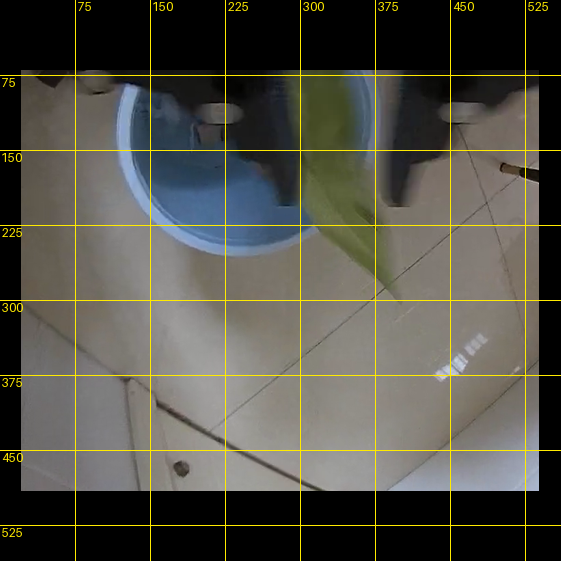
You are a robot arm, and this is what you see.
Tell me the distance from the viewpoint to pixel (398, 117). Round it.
8 centimetres
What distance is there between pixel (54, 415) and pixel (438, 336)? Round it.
89 centimetres
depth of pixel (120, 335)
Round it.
72 centimetres
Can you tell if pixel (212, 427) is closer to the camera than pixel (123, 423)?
no
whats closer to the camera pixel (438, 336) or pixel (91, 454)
pixel (91, 454)
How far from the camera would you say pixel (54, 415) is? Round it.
52 centimetres
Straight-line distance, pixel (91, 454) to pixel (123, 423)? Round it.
13 centimetres
